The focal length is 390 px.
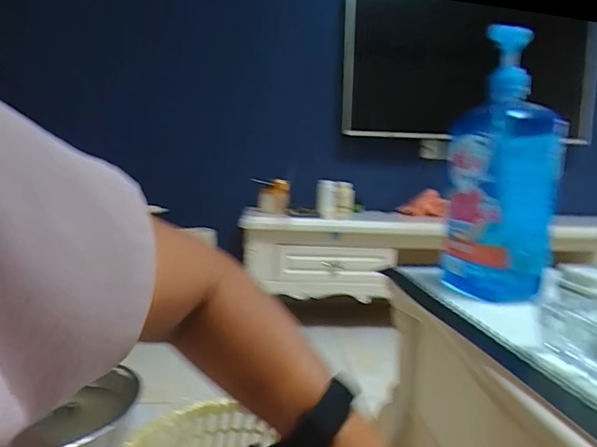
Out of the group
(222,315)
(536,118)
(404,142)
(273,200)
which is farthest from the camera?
(404,142)

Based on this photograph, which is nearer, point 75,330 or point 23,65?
point 75,330

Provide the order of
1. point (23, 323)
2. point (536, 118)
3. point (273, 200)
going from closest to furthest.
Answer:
point (23, 323), point (536, 118), point (273, 200)

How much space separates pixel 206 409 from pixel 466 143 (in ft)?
1.734

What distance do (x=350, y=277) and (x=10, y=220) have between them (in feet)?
4.307

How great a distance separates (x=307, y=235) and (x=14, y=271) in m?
1.218

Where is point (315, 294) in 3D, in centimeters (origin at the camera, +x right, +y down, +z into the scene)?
(6.1, 26.0, 143.7)

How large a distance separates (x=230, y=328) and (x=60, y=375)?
11.2 centimetres

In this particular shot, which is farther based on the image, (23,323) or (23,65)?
(23,65)

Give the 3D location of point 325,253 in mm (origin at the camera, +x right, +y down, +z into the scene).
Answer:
(95, 106, 1378)

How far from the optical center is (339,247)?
1376 millimetres

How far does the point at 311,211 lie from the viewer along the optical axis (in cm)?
141.8

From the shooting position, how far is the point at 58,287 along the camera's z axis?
16.7 cm

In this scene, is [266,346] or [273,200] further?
[273,200]

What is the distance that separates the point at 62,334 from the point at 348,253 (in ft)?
4.068

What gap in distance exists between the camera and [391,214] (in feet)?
5.299

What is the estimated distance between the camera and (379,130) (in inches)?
62.05

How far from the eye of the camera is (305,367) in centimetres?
28.5

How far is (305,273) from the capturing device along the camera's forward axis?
1400 mm

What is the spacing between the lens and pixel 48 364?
0.587ft

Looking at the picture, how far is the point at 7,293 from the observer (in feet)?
0.494

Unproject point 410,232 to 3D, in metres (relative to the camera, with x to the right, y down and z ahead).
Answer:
(0.392, 0.031, 1.372)

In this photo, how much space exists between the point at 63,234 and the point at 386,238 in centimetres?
129.1
